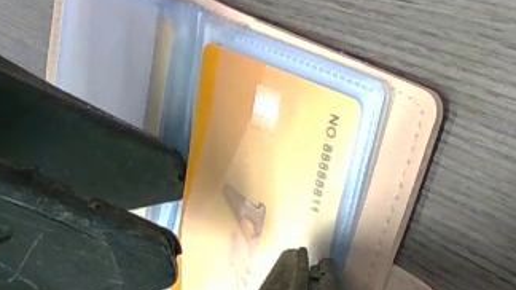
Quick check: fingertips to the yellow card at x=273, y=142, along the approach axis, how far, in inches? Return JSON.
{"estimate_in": 1.2}
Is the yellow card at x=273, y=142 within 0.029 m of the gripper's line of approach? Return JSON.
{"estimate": true}
